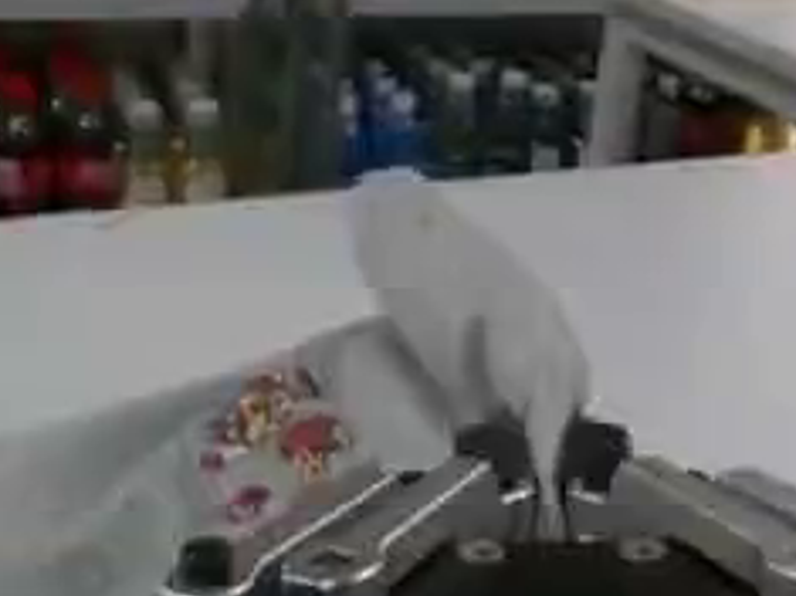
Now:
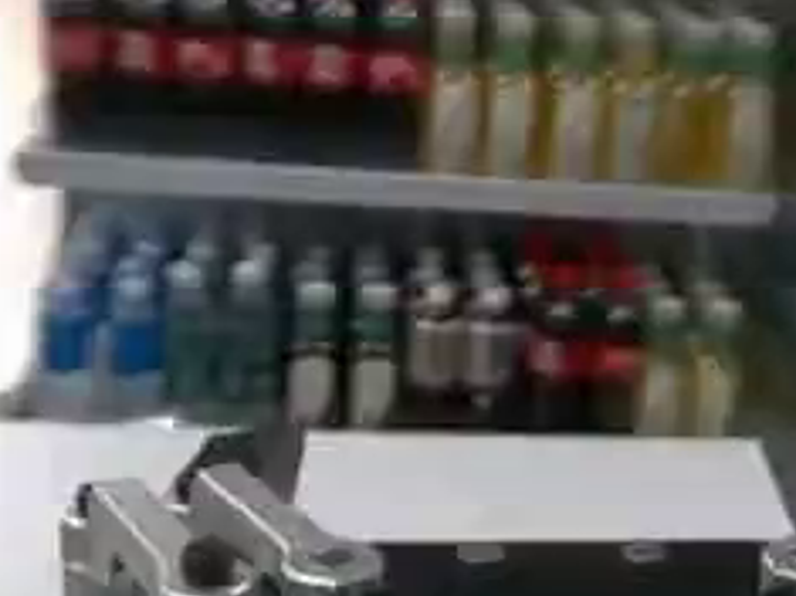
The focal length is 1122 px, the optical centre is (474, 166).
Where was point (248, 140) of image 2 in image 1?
out of view
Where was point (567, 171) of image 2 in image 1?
out of view
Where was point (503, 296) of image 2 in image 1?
out of view
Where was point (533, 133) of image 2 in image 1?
out of view
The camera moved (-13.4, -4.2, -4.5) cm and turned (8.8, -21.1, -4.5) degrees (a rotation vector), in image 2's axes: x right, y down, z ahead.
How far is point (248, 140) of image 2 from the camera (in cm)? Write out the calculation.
Same point in image 1: out of view, so can't triangulate
Depth by eye ≈ 128.7 cm
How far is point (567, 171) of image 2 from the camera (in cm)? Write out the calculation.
Same point in image 1: out of view, so can't triangulate
Depth by eye ≈ 133.3 cm
